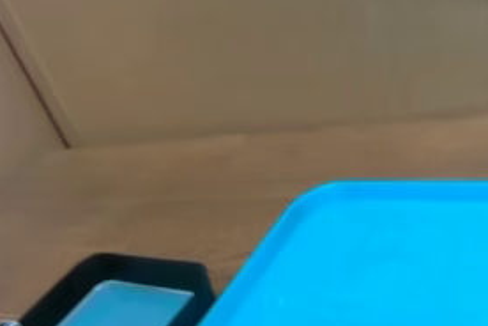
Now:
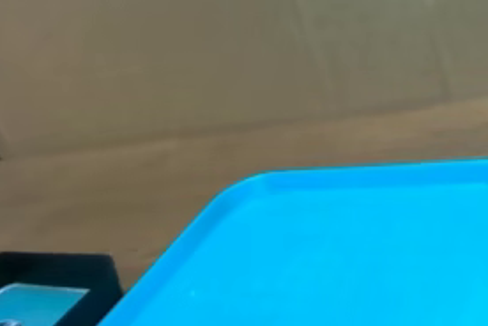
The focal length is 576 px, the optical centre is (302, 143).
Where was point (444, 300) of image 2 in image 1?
out of view
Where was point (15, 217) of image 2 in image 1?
[96, 209]
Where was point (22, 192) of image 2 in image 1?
[98, 183]
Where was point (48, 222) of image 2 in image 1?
[130, 216]
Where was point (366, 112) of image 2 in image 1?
[427, 118]
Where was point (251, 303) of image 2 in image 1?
[335, 313]
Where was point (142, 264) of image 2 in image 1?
[227, 268]
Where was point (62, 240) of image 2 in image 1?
[146, 236]
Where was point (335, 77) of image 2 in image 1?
[397, 83]
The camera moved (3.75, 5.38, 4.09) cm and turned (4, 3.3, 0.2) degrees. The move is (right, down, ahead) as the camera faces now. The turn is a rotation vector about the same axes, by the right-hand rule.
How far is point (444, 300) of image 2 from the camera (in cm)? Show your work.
Match in image 1: out of view, so can't triangulate
Depth ≈ 35.7 cm
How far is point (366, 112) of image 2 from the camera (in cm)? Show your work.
Match in image 1: (427, 118)
Lens distortion: small
Corrected for the turn = (427, 118) rotated by (-4, -3.3, -0.2) degrees = (393, 158)
Parallax in y = 158 − 112 = 46 px
Pixels from centre = 158 − 143 = 15 px
Depth = (focal length × move down − pixels from centre × move ahead) / parallax = (576 × 5.38 − 15 × 4.09) / 46 = (3098.88 − 61.35) / 46 = 3037.53 / 46 = 66.0 cm
